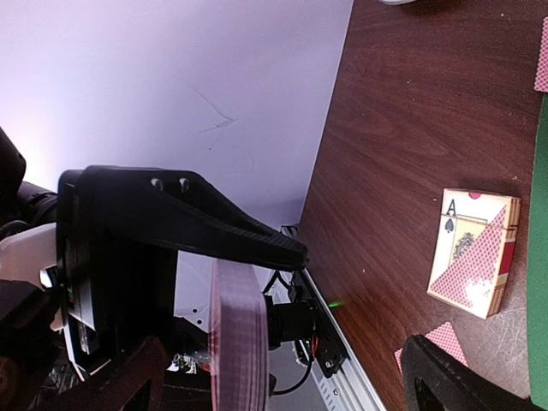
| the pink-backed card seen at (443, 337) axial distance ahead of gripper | 86 millimeters |
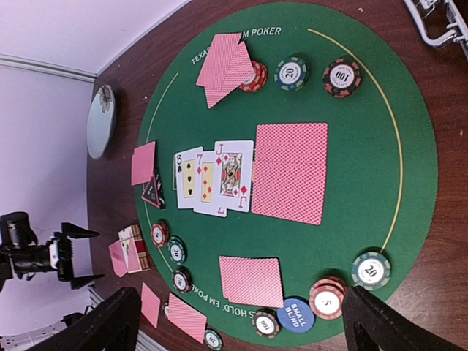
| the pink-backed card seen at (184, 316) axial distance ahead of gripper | 178 millimeters |
